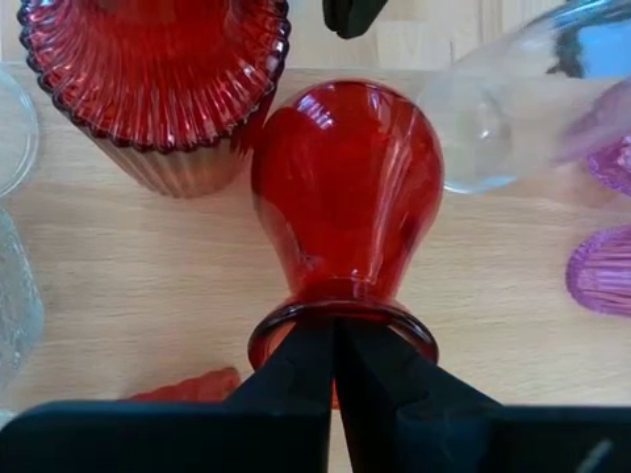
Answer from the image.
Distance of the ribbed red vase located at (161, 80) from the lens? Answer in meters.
0.090 m
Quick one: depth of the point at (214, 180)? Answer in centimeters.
14.7 cm
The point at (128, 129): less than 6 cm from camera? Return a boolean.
false
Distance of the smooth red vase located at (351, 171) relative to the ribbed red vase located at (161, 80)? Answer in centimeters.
4.9 cm
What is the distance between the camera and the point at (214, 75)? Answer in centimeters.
9.3 cm
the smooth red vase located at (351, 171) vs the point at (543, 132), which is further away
the point at (543, 132)
